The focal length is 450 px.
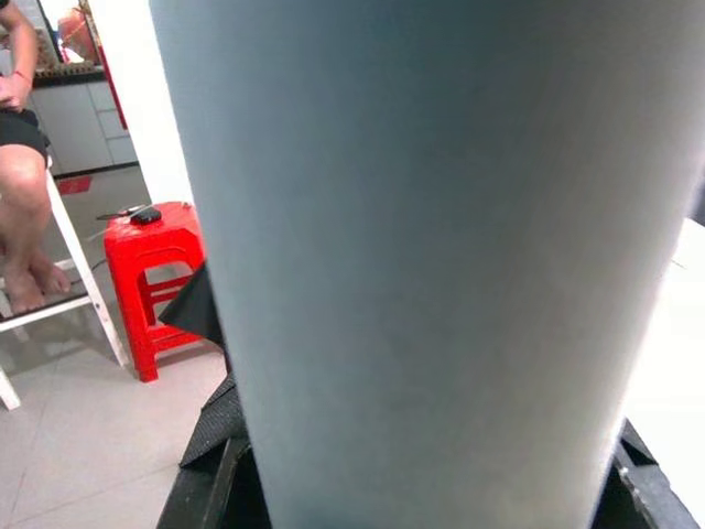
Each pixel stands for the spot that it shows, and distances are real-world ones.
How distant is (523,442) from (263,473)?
0.04 metres

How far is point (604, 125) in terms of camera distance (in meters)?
0.04

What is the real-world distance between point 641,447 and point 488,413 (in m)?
0.03

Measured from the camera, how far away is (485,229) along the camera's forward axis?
0.04m

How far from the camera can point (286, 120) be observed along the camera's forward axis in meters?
0.04

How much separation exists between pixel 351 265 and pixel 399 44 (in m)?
0.02

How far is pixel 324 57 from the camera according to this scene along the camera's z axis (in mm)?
40

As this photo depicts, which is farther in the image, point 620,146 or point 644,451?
point 644,451

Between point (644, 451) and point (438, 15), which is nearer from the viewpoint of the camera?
point (438, 15)

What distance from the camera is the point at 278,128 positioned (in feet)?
0.14

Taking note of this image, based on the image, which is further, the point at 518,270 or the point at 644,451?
the point at 644,451

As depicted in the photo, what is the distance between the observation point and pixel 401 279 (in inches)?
1.79

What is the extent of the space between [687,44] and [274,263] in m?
0.04

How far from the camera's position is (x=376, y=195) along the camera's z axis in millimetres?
43

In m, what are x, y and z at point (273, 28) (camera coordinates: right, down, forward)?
(-0.007, -0.021, 0.041)

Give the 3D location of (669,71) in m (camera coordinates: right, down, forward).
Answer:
(0.029, -0.017, 0.041)

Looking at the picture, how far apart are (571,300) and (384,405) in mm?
24

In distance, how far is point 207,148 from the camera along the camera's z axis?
50 mm

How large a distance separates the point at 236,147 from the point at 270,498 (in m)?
0.05

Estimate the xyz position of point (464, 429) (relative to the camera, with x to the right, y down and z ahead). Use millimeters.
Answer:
(13, 20, 52)

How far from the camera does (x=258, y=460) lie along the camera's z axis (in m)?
0.06
